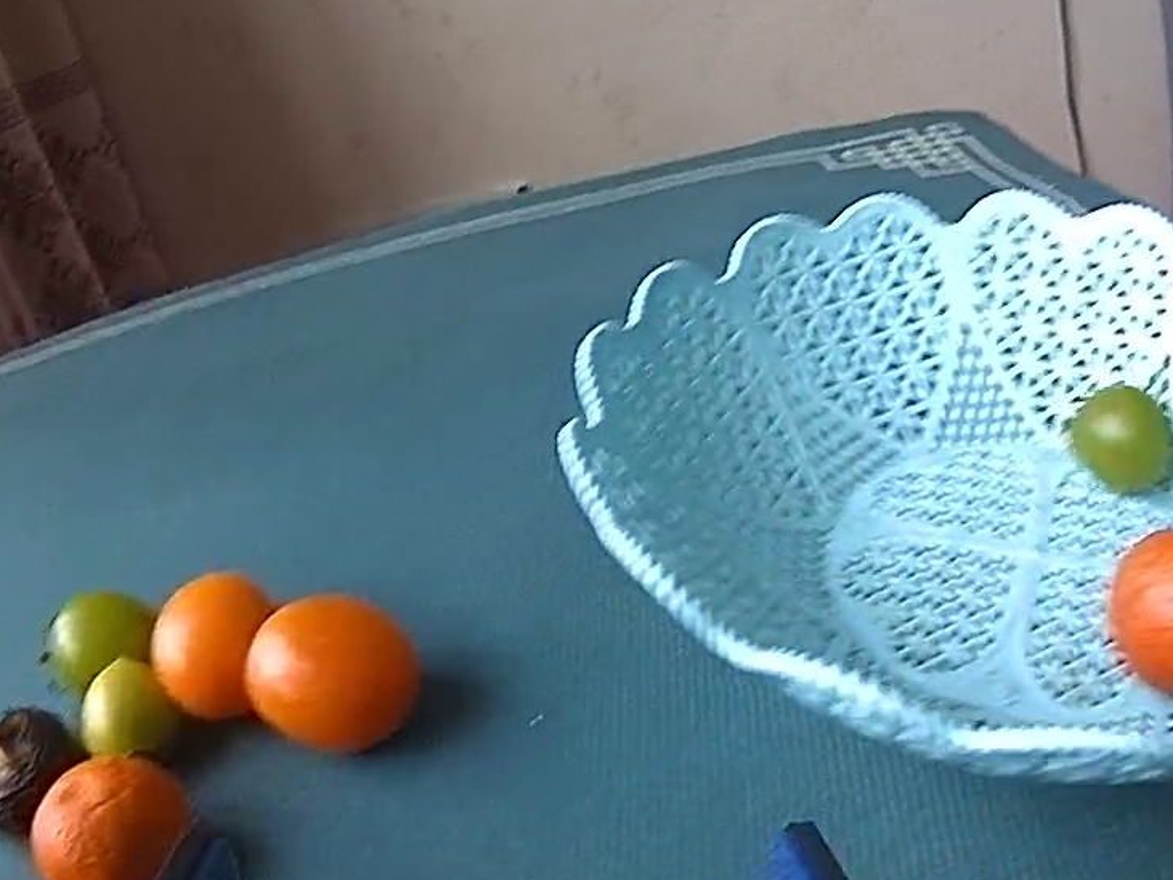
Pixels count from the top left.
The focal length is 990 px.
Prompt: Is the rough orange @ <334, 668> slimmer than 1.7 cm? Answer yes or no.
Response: no

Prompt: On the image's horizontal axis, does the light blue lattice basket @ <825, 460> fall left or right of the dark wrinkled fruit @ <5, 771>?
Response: right

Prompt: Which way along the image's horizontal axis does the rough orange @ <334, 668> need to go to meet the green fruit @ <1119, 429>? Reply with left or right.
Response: right

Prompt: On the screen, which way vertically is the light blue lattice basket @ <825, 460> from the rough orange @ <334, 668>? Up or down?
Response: up

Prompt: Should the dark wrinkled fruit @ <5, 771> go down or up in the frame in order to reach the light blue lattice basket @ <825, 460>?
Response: up

